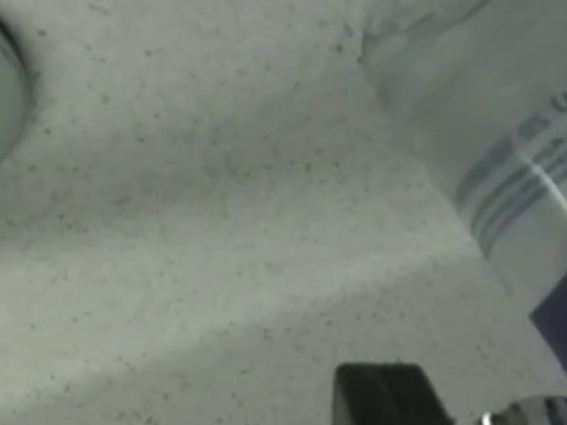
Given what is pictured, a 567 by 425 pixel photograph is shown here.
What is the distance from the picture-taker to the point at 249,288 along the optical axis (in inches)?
13.58

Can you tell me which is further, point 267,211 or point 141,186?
point 267,211

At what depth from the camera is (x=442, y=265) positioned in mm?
372

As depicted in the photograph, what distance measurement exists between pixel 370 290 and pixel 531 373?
0.235ft

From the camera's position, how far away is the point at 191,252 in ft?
1.04

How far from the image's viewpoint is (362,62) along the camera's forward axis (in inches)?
11.25

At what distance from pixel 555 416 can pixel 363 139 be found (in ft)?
0.46

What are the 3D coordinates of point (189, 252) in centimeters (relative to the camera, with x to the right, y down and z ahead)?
(-3.1, 1.3, 31.8)

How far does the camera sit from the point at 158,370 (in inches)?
13.81

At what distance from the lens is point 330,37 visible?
27.3 cm

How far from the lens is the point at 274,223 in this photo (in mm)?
324

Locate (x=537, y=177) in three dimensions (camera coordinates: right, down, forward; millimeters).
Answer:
(58, -8, 236)

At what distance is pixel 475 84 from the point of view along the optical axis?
10.02 inches

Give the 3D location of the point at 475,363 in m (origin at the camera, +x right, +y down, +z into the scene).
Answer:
(0.072, 0.058, 0.379)

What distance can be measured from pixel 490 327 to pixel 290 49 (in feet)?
0.52

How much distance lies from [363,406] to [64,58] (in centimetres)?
13.3

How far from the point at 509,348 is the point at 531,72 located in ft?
0.52

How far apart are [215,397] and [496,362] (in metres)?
0.11

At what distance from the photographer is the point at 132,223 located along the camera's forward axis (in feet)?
0.97
